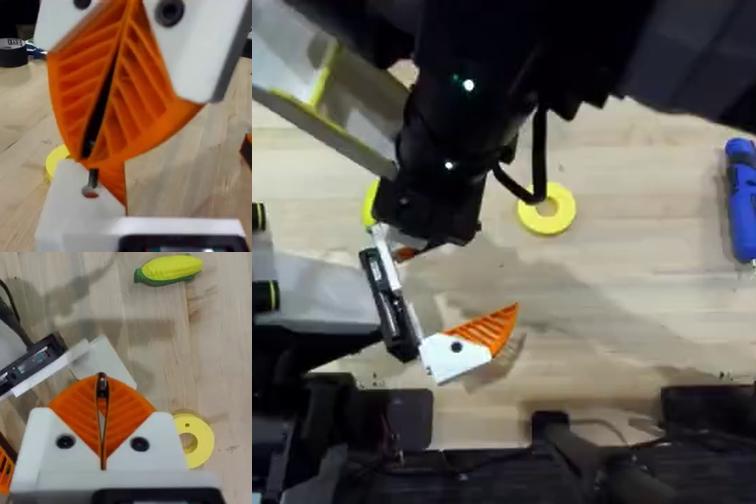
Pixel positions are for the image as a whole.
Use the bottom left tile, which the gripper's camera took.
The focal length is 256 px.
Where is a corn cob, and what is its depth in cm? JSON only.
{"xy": [168, 269], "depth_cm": 33.3}
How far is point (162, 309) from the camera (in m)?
0.375
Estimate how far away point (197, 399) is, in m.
0.400
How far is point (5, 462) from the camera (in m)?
0.240
